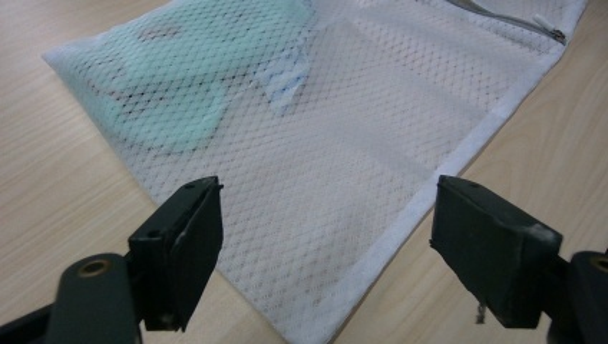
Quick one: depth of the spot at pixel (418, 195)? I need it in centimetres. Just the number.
18.2
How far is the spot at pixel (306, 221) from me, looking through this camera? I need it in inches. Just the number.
6.8
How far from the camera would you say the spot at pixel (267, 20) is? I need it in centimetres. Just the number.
24.0
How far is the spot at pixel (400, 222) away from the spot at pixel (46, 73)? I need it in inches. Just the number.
11.3
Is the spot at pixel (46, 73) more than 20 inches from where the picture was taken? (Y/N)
N
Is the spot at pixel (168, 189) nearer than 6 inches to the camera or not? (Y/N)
N
